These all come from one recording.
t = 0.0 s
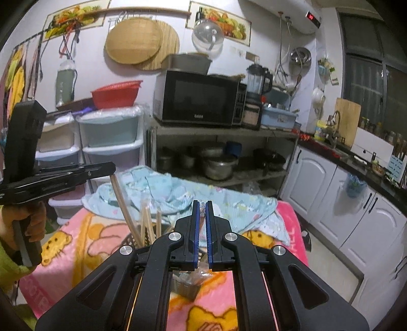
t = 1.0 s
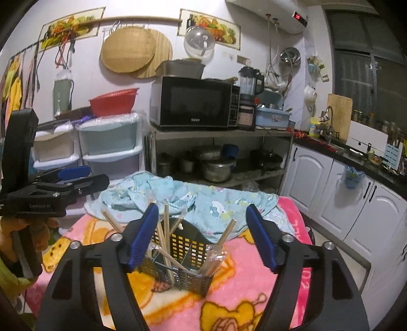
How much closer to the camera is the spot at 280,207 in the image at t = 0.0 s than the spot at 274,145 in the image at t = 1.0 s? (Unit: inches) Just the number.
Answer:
33.1
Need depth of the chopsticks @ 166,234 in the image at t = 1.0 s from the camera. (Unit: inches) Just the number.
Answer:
10.9
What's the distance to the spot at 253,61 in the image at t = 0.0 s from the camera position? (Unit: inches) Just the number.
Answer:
43.0
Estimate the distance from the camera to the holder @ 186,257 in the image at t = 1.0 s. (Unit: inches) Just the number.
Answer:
10.5
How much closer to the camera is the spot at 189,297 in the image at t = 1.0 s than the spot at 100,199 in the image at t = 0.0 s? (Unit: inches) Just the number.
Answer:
9.4
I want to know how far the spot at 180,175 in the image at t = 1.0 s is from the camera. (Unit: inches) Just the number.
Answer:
43.2
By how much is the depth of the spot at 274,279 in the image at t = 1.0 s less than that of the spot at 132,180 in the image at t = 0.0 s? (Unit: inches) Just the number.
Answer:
13.7
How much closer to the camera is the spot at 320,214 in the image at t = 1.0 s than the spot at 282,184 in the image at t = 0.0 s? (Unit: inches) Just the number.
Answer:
13.0
